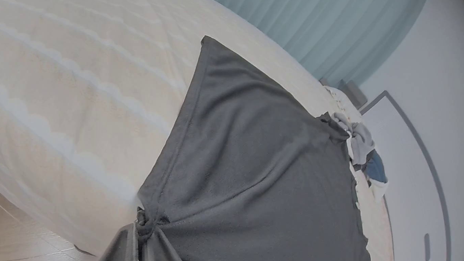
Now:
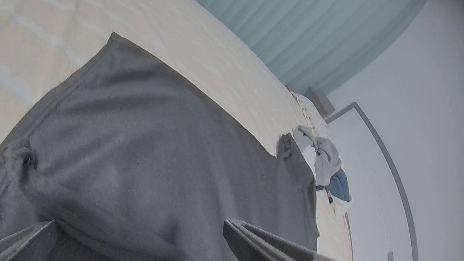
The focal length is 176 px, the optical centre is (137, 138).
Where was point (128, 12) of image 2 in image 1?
[192, 25]
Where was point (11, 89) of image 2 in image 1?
[156, 74]
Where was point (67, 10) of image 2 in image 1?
[157, 24]
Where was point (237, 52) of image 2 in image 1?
[272, 52]
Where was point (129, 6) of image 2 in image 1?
[191, 20]
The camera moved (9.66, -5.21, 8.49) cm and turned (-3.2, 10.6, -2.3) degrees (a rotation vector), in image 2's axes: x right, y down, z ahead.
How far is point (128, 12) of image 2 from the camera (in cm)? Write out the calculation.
Same point in image 1: (192, 25)
Lens distortion: too large to triangulate
Depth by eye ≈ 30.3 cm
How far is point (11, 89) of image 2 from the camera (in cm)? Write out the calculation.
Same point in image 1: (156, 74)
Lens distortion: too large to triangulate
Depth by eye ≈ 13.0 cm
